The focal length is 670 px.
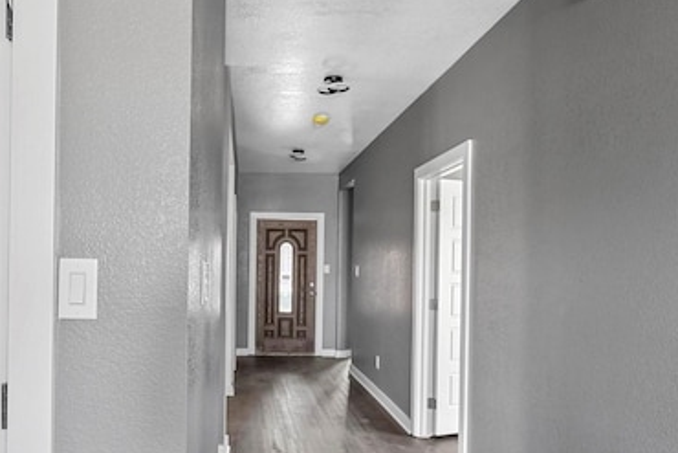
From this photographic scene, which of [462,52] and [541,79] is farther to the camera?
[462,52]

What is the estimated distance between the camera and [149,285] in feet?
4.30

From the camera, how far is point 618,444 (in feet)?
7.96

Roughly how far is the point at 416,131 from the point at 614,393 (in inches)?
121

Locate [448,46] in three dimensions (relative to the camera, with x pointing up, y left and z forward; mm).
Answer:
(1033, -611, 4053)

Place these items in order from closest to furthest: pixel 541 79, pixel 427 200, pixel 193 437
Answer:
pixel 193 437, pixel 541 79, pixel 427 200

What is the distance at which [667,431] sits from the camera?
2186 mm

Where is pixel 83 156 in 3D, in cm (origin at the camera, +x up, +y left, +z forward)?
(14, 52, 130)

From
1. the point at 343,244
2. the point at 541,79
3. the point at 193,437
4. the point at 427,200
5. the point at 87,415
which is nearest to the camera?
the point at 87,415

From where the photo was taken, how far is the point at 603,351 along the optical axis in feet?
8.36

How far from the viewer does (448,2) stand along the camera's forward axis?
3.37 m

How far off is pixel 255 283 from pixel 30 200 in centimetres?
792

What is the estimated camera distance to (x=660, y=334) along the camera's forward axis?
2.25 meters

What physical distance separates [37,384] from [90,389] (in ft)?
0.35

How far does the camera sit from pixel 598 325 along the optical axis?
260 cm

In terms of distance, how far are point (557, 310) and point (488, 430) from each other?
101cm

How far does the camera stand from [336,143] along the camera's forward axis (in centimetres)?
708

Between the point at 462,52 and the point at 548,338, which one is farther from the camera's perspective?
the point at 462,52

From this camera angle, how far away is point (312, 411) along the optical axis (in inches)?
227

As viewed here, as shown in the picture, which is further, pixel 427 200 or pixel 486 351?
pixel 427 200

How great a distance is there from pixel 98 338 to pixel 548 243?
2204 millimetres

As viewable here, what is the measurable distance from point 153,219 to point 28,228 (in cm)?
25

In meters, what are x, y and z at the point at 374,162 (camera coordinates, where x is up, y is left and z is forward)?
(0.64, -0.34, 6.89)
